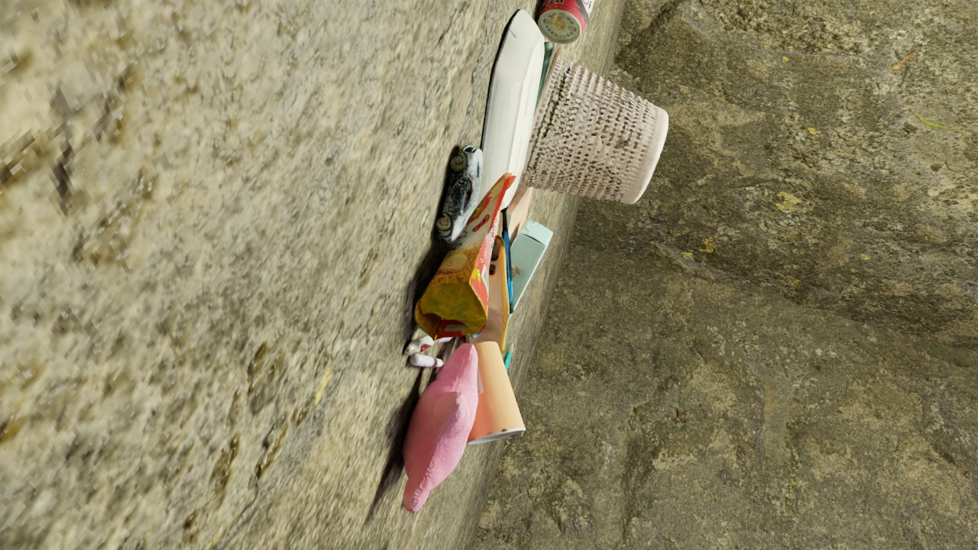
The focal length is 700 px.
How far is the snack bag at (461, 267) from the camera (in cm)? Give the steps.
Edge pixels: (514, 176), (421, 329)
Real size across the view: about 20.1 cm
Apparent size = sqrt((514 - 421)^2 + (329 - 176)^2) = 179 px
Depth = focal length * real size / apparent size = 700 * 20.1 / 179 = 78.6 cm
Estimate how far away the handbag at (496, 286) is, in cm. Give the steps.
Edge pixels: (501, 237), (478, 343)
Real size across the view: about 15.2 cm
Apparent size = sqrt((501 - 478)^2 + (343 - 237)^2) = 108 px
Depth = focal length * real size / apparent size = 700 * 15.2 / 108 = 98.5 cm
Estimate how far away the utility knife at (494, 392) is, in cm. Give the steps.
Edge pixels: (492, 340), (485, 442)
Real size across the view: about 15.0 cm
Apparent size = sqrt((492 - 485)^2 + (442 - 340)^2) = 102 px
Depth = focal length * real size / apparent size = 700 * 15.0 / 102 = 102.9 cm
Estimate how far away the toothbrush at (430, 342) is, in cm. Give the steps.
Edge pixels: (403, 352), (479, 332)
Real size across the view: about 9.1 cm
Apparent size = sqrt((479 - 403)^2 + (352 - 332)^2) = 79 px
Depth = focal length * real size / apparent size = 700 * 9.1 / 79 = 80.6 cm
